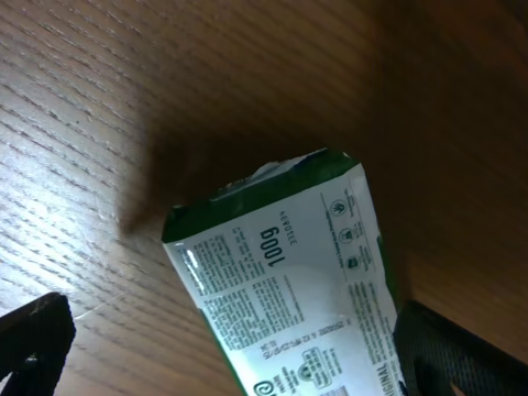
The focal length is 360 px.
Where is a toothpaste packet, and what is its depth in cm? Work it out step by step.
Pixel: (273, 245)
Opposite edges: (203, 314), (384, 265)
Size in the image = √((384 − 203)² + (314 − 265)²) = 188 px
True size ≈ 5.4 cm
Distance = focal length × true size ÷ size in the image = 360 × 5.4 ÷ 188 = 10.3 cm
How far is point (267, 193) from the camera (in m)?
0.10
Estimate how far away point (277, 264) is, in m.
0.10
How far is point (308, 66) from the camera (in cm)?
10.9
